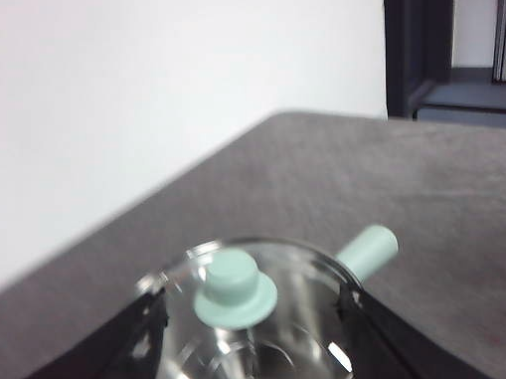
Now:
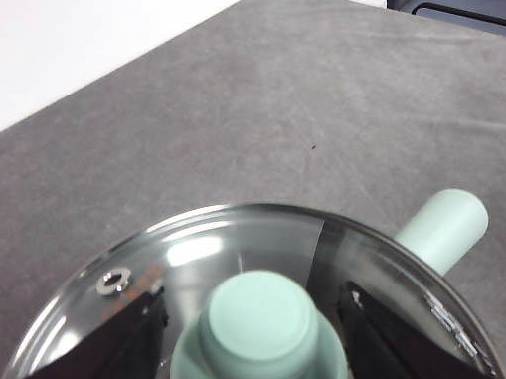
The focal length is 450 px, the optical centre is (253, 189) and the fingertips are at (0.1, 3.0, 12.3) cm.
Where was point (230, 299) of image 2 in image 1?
[217, 259]
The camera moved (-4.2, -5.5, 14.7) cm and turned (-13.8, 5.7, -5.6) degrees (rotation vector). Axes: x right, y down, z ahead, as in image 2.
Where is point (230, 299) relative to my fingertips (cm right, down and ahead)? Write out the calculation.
Same point in image 1: (217, 259)
Lens distortion: small
With the camera's turn undone = (217, 259) rotated by (13.8, -5.7, 5.6) degrees = (170, 144)
Disparity in y = 144 − 299 = -155 px
Pixels from centre = 144 − 189 = -45 px
Depth = (focal length × move down − pixels from centre × move ahead) ÷ disparity = (450 × (-5.5) − (-45) × 14.7) ÷ (-155) = (-2475 − (-661.5)) ÷ (-155) = -1813.5 ÷ (-155) = 11.7 cm
Right of the camera = (x − centre x) × depth ÷ focal length = (230 − 253) × 11.7 ÷ 450 = -0.6 cm
Down from the camera = (y − centre y) × depth ÷ focal length = (299 − 189) × 11.7 ÷ 450 = 2.9 cm
Offset = (right, down, depth) − fingertips = (-0.6, 2.9, 11.7) − (0.1, 3.0, 12.3) = (-0.7, -0.1, -0.6) cm
If I closed now, would that point be between the fingertips? yes
